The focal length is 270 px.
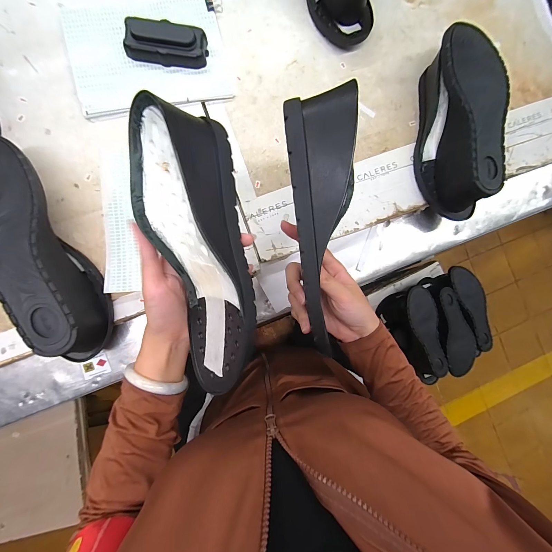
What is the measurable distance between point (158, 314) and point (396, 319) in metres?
0.737

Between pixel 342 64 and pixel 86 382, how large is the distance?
2.002 ft

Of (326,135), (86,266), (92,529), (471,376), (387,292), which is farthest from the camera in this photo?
(471,376)

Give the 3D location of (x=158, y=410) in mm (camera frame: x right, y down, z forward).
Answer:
(-132, 151, 300)

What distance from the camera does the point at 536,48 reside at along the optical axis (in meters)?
0.475

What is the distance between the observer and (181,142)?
182 mm

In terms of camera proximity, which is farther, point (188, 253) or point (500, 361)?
point (500, 361)

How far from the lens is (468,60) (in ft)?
1.236

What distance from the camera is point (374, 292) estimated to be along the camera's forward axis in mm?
874

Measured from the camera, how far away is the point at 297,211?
230mm

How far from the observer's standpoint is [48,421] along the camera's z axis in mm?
579

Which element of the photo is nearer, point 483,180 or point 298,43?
point 483,180

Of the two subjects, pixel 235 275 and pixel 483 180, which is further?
pixel 483 180

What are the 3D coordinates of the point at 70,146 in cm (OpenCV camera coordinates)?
(-28.4, -17.8, 37.0)

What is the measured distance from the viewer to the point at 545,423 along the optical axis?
4.306 feet

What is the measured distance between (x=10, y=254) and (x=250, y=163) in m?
0.306

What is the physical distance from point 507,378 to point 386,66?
5.107 ft

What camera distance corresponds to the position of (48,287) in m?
0.284

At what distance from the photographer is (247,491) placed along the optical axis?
0.195m

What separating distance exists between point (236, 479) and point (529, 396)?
174.9cm

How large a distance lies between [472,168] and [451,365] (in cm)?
57.0

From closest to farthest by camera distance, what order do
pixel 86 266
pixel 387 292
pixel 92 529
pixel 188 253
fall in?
pixel 188 253 < pixel 92 529 < pixel 86 266 < pixel 387 292

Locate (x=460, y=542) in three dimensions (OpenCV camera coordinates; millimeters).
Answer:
(113, 163, 164)
